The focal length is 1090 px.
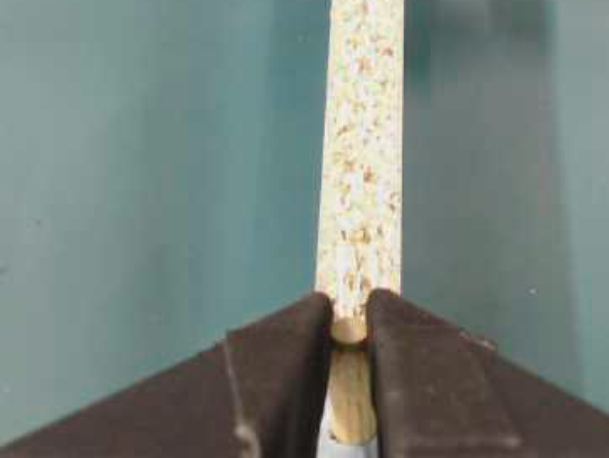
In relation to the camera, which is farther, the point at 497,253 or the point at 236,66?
the point at 236,66

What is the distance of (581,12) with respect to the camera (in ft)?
1.028

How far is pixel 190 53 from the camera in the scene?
12.13 inches

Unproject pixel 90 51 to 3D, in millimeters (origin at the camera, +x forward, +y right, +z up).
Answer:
(310, -59, 49)

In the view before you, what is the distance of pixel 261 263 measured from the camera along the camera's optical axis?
265 millimetres

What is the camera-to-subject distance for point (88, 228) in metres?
0.273

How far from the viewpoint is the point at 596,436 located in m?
0.092

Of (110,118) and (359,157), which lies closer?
(359,157)

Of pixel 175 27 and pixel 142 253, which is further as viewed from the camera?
pixel 175 27

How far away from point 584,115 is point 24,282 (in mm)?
150

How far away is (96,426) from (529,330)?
0.166 meters

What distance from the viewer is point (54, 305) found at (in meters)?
0.260

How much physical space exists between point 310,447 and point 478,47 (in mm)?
192

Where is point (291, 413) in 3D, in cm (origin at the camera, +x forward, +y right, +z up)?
(12.0, -0.1, -2.0)

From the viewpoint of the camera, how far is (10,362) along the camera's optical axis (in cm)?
25.1

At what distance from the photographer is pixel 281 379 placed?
0.115 meters

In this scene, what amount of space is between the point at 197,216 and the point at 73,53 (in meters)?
0.069

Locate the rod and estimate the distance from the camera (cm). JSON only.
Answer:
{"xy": [347, 398], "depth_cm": 15.6}
